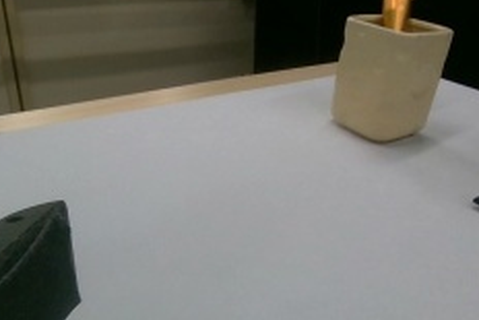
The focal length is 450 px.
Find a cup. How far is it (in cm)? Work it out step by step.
Pixel: (389, 75)
Opposite edges: (375, 141), (398, 32)
Span in the image = sqrt((398 - 375)^2 + (141 - 32)^2) = 111 px
Real span: about 10.3 cm
Distance from the camera = focal length * real span / span in the image = 450 * 10.3 / 111 = 41.8 cm
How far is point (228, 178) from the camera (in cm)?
36.4
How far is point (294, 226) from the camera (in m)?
0.31
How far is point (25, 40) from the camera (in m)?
1.37
